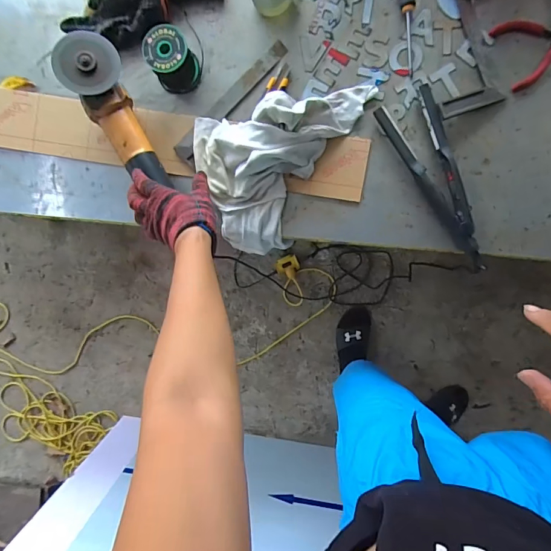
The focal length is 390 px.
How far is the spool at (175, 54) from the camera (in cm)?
62.7
